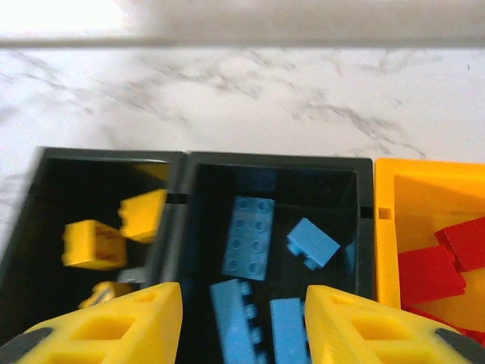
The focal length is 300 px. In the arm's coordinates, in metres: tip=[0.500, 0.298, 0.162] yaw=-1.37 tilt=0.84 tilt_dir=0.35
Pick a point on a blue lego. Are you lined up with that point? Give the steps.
Blue lego: pixel (250, 230)
Where the gripper would land, going straight down: (274, 305)
Error right in the image ≈ -0.017 m
Error up in the image ≈ 0.055 m
Image right, in the arm's axes = (cos(yaw), sin(yaw)) = (cos(-1.37), sin(-1.37)) = (0.199, -0.980)
Image up, in the arm's axes = (-sin(yaw), cos(yaw)) = (0.980, 0.199)
Move = error right * image right + error up * image up = -0.017 * (0.199, -0.980) + 0.055 * (0.980, 0.199) = (0.051, 0.028) m
Target = tip + move = (0.500, 0.298) + (0.051, 0.028) = (0.551, 0.326) m
Distance to move = sqrt(0.051^2 + 0.028^2) = 0.058 m
Lined up (within 0.02 m)? 0.058 >= 0.02, so no
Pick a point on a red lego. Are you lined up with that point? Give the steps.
Red lego: pixel (464, 238)
Where the gripper would land, going straight down: (274, 305)
Error right in the image ≈ 0.134 m
Error up in the image ≈ 0.044 m
Image right, in the arm's axes = (cos(yaw), sin(yaw)) = (cos(-1.37), sin(-1.37)) = (0.199, -0.980)
Image up, in the arm's axes = (-sin(yaw), cos(yaw)) = (0.980, 0.199)
Move = error right * image right + error up * image up = 0.134 * (0.199, -0.980) + 0.044 * (0.980, 0.199) = (0.070, -0.123) m
Target = tip + move = (0.500, 0.298) + (0.070, -0.123) = (0.570, 0.175) m
Distance to move = sqrt(0.070^2 + (-0.123)^2) = 0.142 m
Lined up (within 0.02 m)? 0.142 >= 0.02, so no
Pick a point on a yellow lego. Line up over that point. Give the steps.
Yellow lego: pixel (95, 246)
Where the gripper would land, going straight down: (274, 305)
Error right in the image ≈ -0.134 m
Error up in the image ≈ 0.042 m
Image right, in the arm's axes = (cos(yaw), sin(yaw)) = (cos(-1.37), sin(-1.37)) = (0.199, -0.980)
Image up, in the arm's axes = (-sin(yaw), cos(yaw)) = (0.980, 0.199)
Move = error right * image right + error up * image up = -0.134 * (0.199, -0.980) + 0.042 * (0.980, 0.199) = (0.014, 0.140) m
Target = tip + move = (0.500, 0.298) + (0.014, 0.140) = (0.514, 0.438) m
Distance to move = sqrt(0.014^2 + 0.140^2) = 0.141 m
Lined up before the move (within 0.02 m)? 0.141 >= 0.02, so no
